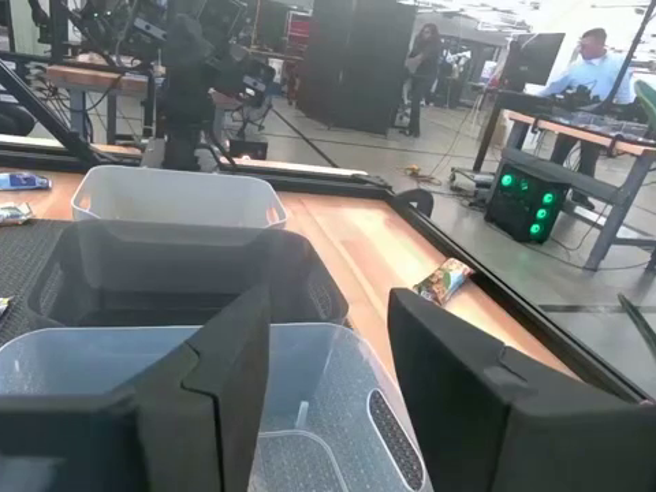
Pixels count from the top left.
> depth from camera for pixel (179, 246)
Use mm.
383
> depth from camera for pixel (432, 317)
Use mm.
91
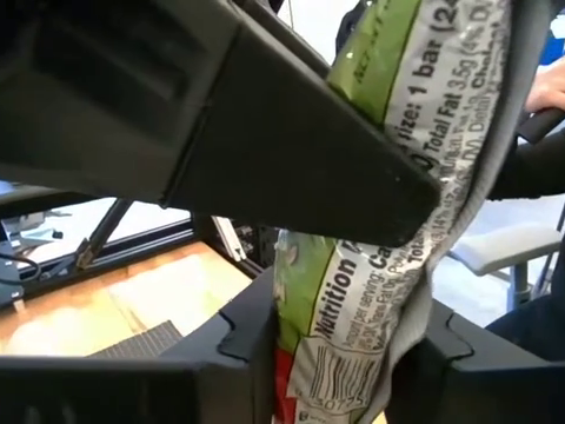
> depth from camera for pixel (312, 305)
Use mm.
72
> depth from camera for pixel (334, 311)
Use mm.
70
